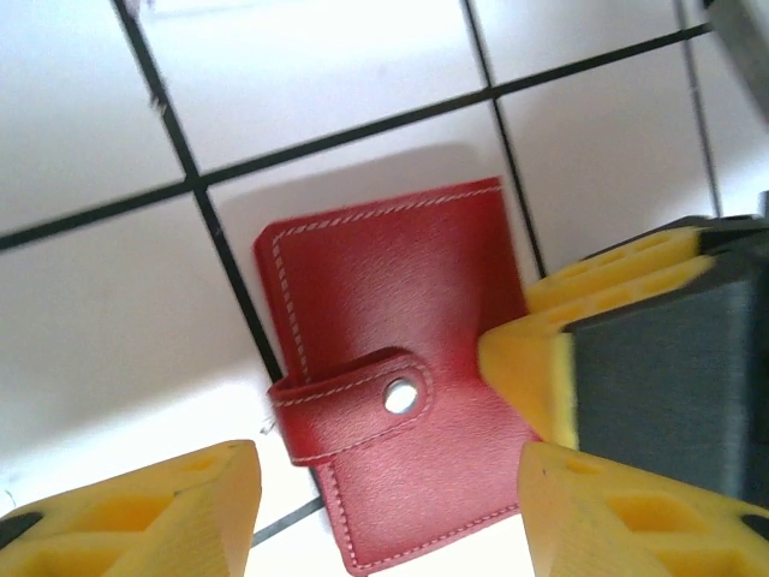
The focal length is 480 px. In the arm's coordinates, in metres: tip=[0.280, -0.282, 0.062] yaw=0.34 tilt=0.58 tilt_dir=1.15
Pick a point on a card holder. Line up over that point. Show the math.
Card holder: at (385, 313)
Spot straight below the gripper: (334, 415)
Offset right in the picture ≈ 0.016 m
Offset up in the picture ≈ 0.026 m
Picture right, in the arm's axes = (cos(yaw), sin(yaw)) = (cos(0.34), sin(0.34)) = (0.943, 0.333)
Picture up, in the arm's axes = (-sin(yaw), cos(yaw)) = (-0.333, 0.943)
Move = offset right × picture right + offset up × picture up = 0.016 × (0.943, 0.333) + 0.026 × (-0.333, 0.943) = (0.006, 0.030) m
Goal = tip + move = (0.280, -0.282) + (0.006, 0.030) = (0.286, -0.252) m
Length of the move = √(0.006² + 0.030²) = 0.031 m
Already lined up (within 0.02 m)? 0.031 ≥ 0.02, so no
